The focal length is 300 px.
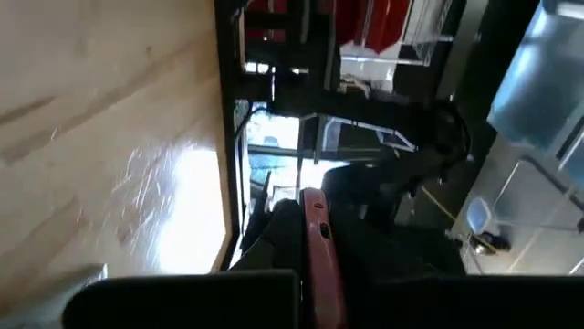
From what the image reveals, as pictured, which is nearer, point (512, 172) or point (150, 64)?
point (150, 64)

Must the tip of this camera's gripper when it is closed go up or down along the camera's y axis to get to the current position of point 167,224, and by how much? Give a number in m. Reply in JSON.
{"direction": "down", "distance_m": 0.058}

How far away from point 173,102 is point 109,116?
0.421 ft

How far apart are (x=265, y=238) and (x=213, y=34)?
50.7cm

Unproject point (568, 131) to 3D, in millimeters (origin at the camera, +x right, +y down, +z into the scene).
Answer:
(2209, -278, 2340)

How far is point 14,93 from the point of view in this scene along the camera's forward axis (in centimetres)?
17.0

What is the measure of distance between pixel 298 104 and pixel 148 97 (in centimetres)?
26.5

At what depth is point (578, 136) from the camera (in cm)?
226.2

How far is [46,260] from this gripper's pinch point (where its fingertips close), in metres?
0.208

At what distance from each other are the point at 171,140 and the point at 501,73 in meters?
3.883

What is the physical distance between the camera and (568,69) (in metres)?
2.433

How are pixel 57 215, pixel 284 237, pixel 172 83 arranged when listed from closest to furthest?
pixel 284 237 < pixel 57 215 < pixel 172 83

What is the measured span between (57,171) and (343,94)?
427mm

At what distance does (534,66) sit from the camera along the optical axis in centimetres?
273.5

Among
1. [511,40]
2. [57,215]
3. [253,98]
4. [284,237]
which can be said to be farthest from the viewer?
[511,40]

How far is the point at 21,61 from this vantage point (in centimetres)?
17.3

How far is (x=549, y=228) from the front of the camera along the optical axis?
8.847ft

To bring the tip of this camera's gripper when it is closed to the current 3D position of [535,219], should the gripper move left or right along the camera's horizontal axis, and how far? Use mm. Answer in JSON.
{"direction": "right", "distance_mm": 2353}

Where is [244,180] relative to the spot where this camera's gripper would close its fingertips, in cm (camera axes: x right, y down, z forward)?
(-13.1, 1.8, 63.9)

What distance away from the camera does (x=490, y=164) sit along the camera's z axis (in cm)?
347.4

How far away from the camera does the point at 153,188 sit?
0.343 metres

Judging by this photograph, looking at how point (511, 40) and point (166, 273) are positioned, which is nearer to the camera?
point (166, 273)

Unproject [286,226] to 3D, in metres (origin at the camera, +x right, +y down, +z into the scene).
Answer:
(-0.001, 0.017, 0.083)

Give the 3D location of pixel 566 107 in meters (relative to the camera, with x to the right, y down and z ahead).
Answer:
(2.239, -0.477, 2.388)

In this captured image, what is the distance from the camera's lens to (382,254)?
0.220 ft

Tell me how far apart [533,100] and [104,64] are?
3444 mm

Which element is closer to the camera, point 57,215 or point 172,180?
point 57,215
